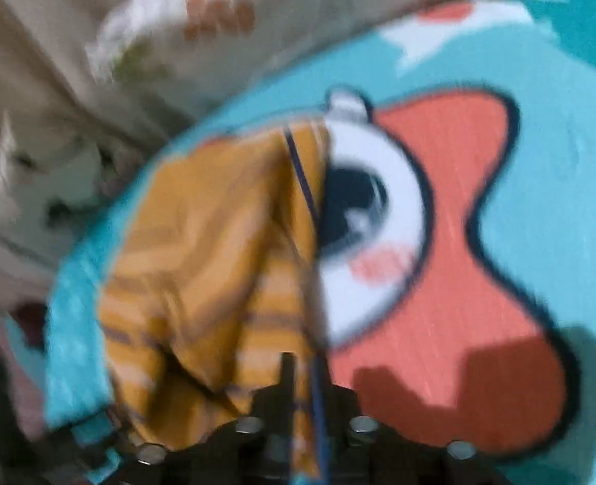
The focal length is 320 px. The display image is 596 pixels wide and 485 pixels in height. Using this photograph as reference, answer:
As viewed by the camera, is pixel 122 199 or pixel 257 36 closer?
pixel 257 36

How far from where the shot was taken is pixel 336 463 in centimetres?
6.5

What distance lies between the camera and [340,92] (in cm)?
25.7

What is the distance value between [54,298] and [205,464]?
2.593ft

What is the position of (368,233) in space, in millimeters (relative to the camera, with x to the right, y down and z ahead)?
(42, -6, 188)

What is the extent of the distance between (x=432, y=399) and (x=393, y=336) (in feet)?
0.128

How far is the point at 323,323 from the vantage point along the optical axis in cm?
18.0

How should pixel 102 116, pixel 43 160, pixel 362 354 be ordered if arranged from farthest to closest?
pixel 102 116, pixel 43 160, pixel 362 354

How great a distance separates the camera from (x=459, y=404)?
12.0cm

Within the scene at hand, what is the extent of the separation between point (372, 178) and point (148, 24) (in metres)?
0.288

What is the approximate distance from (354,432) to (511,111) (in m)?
0.203

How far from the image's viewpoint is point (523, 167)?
142 mm

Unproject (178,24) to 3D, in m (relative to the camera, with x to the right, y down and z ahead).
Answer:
(-0.122, -0.230, 0.254)

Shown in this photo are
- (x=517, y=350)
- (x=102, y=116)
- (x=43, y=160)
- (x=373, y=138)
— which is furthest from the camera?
(x=102, y=116)

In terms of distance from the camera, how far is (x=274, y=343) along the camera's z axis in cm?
16.7

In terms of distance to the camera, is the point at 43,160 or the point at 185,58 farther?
the point at 43,160

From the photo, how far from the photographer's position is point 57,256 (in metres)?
0.657

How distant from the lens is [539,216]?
0.128 meters

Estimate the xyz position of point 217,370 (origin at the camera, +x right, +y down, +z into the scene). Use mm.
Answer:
(-46, 72, 165)

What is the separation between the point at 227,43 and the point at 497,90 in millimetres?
265

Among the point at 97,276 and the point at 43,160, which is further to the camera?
the point at 97,276

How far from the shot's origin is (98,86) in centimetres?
35.2

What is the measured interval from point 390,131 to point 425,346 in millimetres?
147
